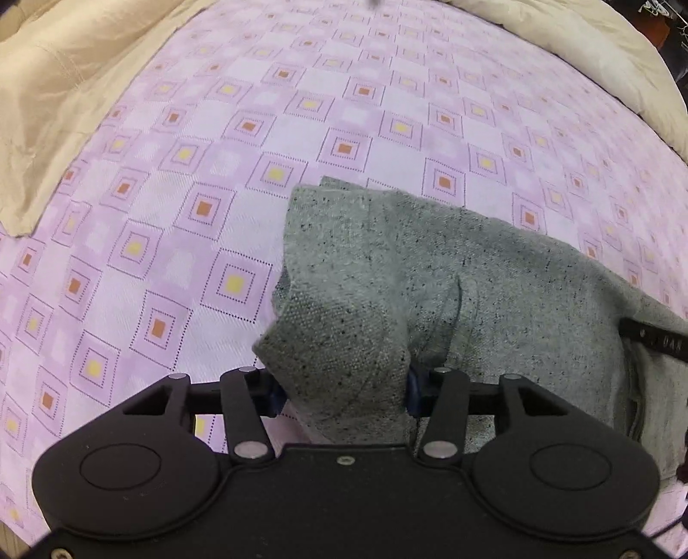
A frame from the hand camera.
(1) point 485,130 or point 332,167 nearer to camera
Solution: Comparing how far point 485,130 and point 332,167 are from the camera, the nearer is point 332,167.
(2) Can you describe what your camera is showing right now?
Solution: A crumpled, speckled grey-green piece of fabric, possibly a garment, lies on a lilac sheet printed with small squares. My black gripper is at the bottom of the view, with its fingers at the near end of the fabric. Cream-coloured cloth is visible in the upper corners.
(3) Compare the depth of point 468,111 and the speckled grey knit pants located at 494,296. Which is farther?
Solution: Comparing the speckled grey knit pants located at 494,296 and point 468,111, the more distant object is point 468,111.
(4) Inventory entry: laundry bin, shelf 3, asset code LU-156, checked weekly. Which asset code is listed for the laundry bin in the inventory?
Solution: The laundry bin's asset code is LU-156.
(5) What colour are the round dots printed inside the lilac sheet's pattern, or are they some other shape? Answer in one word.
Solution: Squares
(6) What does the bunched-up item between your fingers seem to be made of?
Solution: It seems to be made of a soft, woven or knitted fabric.
